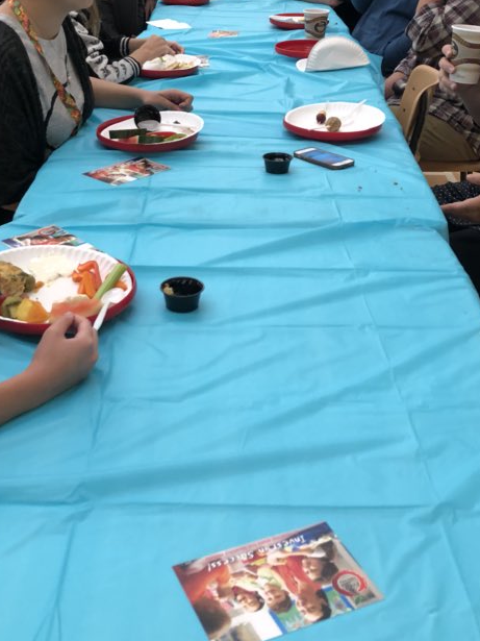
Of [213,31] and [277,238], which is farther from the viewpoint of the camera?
[213,31]

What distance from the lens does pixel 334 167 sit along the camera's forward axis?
1.87 metres

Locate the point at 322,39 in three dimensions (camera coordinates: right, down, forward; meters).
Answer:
(0.32, -1.09, 2.89)

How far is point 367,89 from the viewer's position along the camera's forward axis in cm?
251

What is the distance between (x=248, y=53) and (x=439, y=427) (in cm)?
218

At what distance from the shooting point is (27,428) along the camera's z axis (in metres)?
1.03

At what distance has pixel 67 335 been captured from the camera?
1139 millimetres

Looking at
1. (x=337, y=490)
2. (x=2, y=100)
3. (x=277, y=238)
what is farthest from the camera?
(x=2, y=100)

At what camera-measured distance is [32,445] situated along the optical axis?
3.27 feet

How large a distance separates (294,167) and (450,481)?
1.09 meters

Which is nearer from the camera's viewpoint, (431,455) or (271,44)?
(431,455)

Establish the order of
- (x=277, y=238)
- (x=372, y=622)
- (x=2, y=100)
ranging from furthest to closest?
1. (x=2, y=100)
2. (x=277, y=238)
3. (x=372, y=622)

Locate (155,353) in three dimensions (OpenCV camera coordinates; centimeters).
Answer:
(-13, 5, 118)

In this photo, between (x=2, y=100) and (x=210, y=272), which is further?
(x=2, y=100)

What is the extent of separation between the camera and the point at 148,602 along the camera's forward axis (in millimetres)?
800

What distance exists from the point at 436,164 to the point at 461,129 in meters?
0.16

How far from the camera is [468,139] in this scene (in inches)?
113

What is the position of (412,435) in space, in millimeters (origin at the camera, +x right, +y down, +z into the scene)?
(227, 149, 1038)

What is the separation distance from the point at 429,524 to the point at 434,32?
2466 millimetres

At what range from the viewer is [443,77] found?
6.93 ft

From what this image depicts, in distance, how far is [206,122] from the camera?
219cm

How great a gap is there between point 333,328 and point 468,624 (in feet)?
1.82

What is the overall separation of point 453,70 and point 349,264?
77cm
